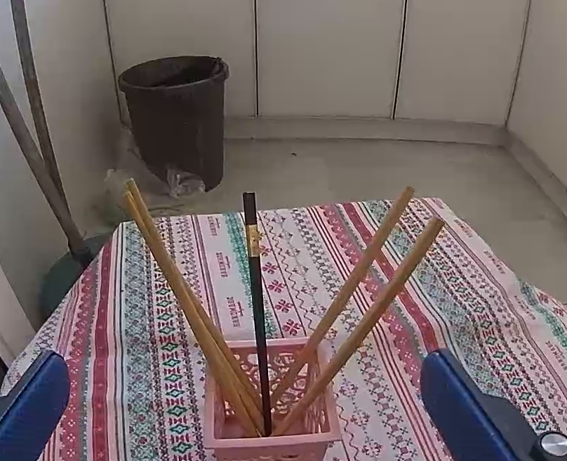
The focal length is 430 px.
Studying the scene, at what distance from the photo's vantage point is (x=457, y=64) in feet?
3.693

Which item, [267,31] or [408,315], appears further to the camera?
[267,31]

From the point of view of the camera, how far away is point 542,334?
0.400 m

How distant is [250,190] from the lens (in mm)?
1074

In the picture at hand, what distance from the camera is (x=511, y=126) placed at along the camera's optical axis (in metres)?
1.231

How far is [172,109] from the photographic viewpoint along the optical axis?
34.32 inches

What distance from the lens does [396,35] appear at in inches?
42.16

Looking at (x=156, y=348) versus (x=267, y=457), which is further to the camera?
(x=156, y=348)

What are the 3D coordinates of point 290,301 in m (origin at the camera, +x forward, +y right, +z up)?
(0.426, 0.007, -0.070)

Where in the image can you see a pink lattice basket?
(274, 432)

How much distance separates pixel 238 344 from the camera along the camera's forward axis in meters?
0.275

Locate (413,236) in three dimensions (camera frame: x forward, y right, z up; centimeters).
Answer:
(51.7, 16.1, -0.7)

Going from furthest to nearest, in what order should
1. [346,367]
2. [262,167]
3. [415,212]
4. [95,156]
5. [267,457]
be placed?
1. [262,167]
2. [95,156]
3. [415,212]
4. [346,367]
5. [267,457]

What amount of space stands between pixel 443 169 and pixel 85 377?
3.611ft

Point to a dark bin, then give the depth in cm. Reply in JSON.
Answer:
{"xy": [177, 113], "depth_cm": 88.1}

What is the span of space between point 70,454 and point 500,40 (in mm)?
1357

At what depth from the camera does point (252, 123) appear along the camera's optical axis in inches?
48.12

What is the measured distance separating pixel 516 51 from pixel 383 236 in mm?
1191

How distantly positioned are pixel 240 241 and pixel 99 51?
2.562 ft
